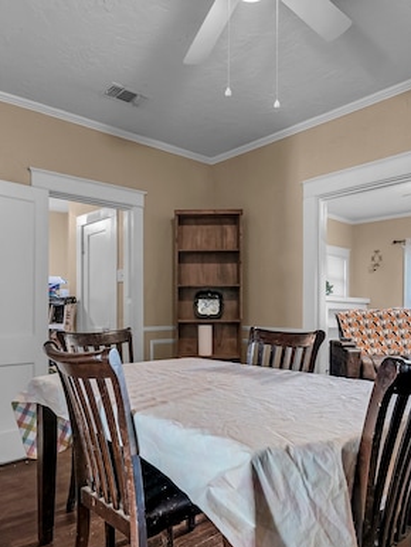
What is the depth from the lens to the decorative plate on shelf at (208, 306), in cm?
390.2
